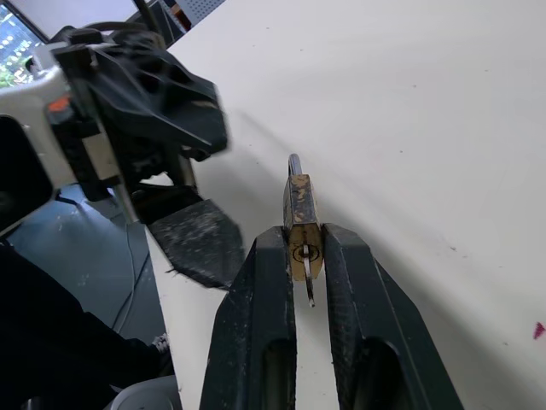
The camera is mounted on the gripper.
Operator: I want to know how far point (479, 309) is from the camera. Give it in cm. Tell me briefly.
Robot: 14.2 centimetres or so.
Operator: The thin silver key at (308, 278) is how far from the camera in cm? Tell me briefly.
Robot: About 9.6 centimetres.
Operator: What's the z-distance of the brass padlock at (302, 224) from the camera in cm? Tell me briefly.
Robot: 9.4 centimetres or so.
Operator: Checking: how far is point (375, 219) from my camera right now in cm? Tell me briefly.
Robot: That's 19.2 centimetres.
Operator: whats closer to the camera point (112, 157) or point (350, 294)
Tell me briefly.
Robot: The nearer one is point (350, 294).
Operator: what is distance of point (20, 109) to the camera
Give it in cm. Tell me briefly.
Robot: Approximately 12.4 centimetres.
Operator: So how far away from us is point (270, 147) in this picture in cm? Tell me briefly.
Robot: I'd say 28.3 centimetres.
